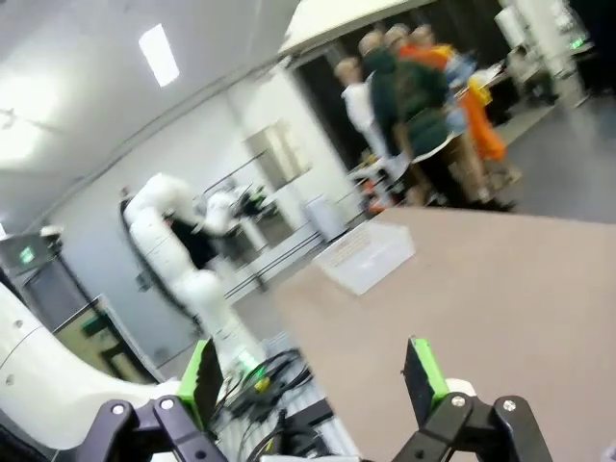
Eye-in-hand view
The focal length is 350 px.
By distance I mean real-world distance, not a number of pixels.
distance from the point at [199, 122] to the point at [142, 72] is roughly 1.62m
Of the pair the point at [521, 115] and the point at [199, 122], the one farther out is the point at [521, 115].
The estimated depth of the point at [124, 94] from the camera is 2.53m.
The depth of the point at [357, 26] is 4.42m.
